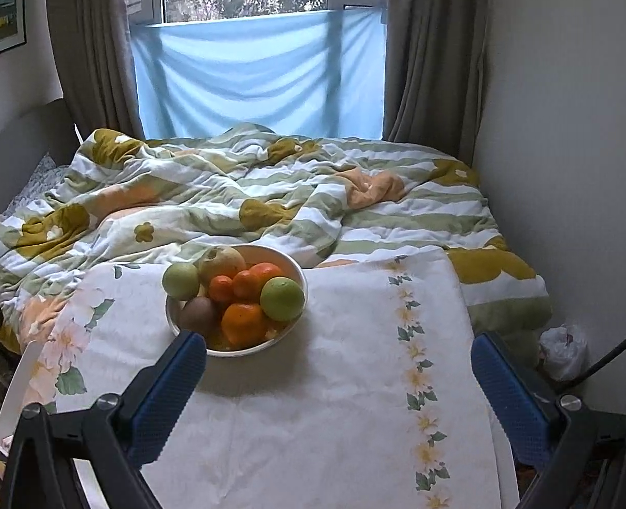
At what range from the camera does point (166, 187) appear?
3.240 ft

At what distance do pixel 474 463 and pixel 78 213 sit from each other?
1252 millimetres

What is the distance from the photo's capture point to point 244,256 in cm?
49.8

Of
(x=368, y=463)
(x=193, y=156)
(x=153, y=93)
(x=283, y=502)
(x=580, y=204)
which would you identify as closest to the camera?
(x=283, y=502)

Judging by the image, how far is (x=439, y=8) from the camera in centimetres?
94.6

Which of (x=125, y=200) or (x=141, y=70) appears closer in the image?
(x=125, y=200)

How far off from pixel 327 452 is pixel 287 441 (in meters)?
0.04

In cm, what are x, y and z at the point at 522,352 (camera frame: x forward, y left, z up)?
(58.9, -47.5, -23.2)

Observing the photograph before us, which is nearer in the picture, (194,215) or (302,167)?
(194,215)

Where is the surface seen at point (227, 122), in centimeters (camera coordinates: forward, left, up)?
(153.2, 46.3, 69.1)

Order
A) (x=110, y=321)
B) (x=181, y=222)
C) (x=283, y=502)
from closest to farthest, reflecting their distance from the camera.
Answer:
(x=283, y=502) < (x=110, y=321) < (x=181, y=222)

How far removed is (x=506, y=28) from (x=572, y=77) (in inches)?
18.06

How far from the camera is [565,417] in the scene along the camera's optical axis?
5.5 centimetres

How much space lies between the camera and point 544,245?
0.80 meters

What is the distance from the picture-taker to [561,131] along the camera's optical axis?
2.146ft

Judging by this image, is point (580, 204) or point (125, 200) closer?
point (580, 204)

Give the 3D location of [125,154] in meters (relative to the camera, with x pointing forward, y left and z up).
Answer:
(1.012, 0.720, 0.371)

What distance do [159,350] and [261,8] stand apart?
1509 millimetres

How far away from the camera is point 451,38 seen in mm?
1051

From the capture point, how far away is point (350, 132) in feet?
5.15

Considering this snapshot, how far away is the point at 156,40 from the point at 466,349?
5.914 feet

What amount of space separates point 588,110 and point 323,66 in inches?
47.02

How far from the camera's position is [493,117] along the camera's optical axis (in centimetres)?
106.3
